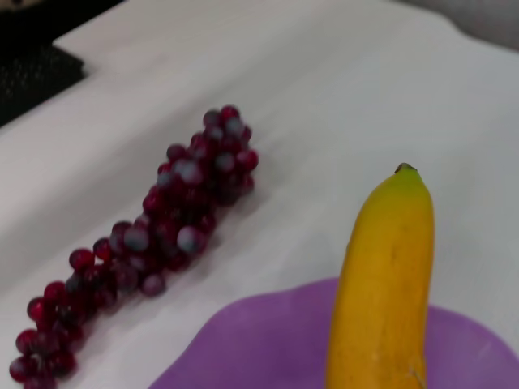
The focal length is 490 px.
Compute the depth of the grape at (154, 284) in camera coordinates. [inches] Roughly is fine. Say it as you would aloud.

fourteen inches

